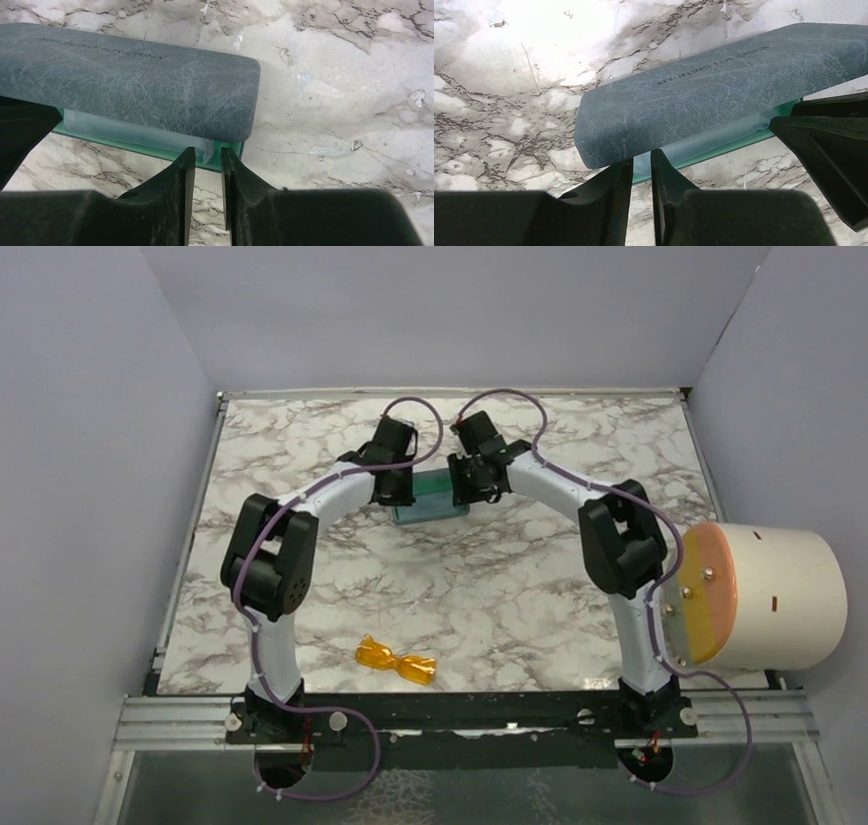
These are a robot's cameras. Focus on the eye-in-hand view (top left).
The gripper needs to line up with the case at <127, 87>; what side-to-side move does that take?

1.0 in left

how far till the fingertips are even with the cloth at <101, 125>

1.3 in

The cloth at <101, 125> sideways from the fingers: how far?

3.4 in left

